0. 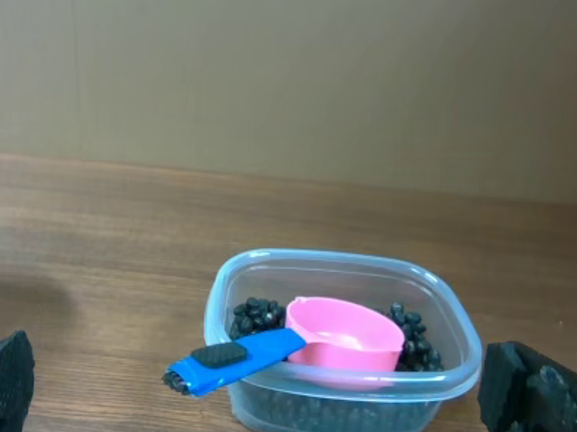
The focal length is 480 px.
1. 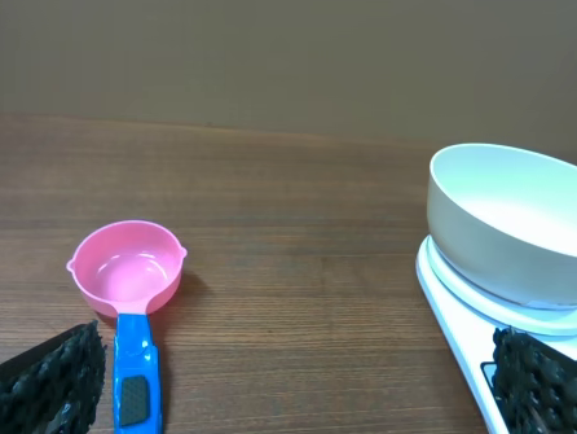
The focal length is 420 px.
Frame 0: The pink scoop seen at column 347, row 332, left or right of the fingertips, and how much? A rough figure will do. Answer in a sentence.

The left-right offset of the pink scoop seen at column 347, row 332 with respect to the end effector is 2 inches to the right.

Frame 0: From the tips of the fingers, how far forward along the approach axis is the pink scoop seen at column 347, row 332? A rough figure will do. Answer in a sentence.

Only counting the approach direction, the pink scoop seen at column 347, row 332 is forward of the fingertip plane by 7 inches.

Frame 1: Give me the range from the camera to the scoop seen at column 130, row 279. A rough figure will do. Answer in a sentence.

The picture puts the scoop seen at column 130, row 279 at a depth of 13 inches.

